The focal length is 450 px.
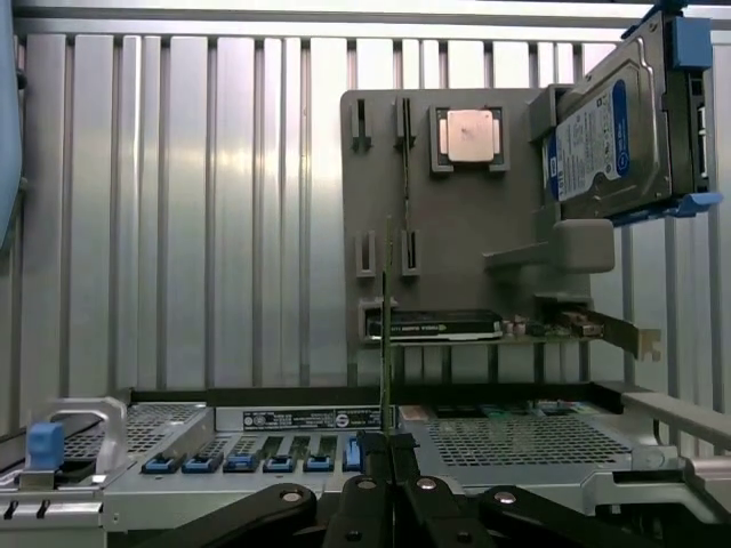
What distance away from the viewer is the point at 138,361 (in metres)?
0.370

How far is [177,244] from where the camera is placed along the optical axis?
0.375m

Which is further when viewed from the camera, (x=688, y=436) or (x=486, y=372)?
(x=486, y=372)

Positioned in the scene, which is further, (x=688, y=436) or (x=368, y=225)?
(x=368, y=225)

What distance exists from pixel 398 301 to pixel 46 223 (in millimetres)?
300

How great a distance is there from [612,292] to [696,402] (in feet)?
0.401

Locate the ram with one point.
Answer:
(387, 331)

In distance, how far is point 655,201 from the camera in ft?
0.799

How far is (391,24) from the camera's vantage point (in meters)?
0.389

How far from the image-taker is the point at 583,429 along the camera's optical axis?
29.6 cm

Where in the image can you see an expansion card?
(452, 329)

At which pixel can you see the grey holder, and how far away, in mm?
(457,262), 375 mm

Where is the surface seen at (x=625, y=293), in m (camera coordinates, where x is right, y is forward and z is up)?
(0.228, 0.390, -0.013)

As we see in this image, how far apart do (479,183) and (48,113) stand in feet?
1.202

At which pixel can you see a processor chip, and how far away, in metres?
(471,135), 0.366 metres

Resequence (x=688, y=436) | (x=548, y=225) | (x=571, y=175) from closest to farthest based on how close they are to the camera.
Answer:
(x=688, y=436) → (x=571, y=175) → (x=548, y=225)

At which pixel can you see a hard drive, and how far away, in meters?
(617, 133), 0.273 meters

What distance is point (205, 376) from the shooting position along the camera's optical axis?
0.372m

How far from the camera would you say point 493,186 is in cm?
37.8

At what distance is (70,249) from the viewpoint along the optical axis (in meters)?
0.371

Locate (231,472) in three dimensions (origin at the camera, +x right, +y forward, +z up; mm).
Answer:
(-69, 230, -99)

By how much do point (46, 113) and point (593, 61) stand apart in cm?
47.3
